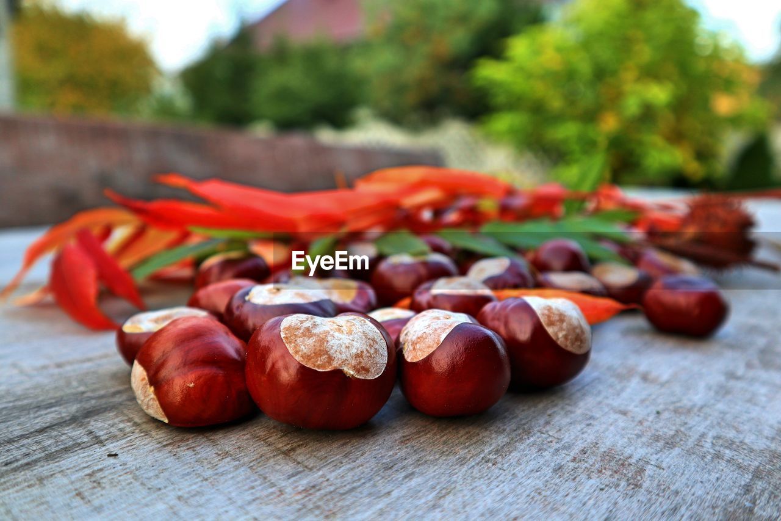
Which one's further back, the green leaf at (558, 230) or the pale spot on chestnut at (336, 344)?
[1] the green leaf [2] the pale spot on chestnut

1

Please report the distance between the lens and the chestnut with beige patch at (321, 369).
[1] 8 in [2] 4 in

1

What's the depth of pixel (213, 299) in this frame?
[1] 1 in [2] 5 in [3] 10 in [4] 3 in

3

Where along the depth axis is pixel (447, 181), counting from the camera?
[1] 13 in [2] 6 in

1

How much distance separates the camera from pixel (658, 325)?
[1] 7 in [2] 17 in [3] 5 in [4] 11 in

4

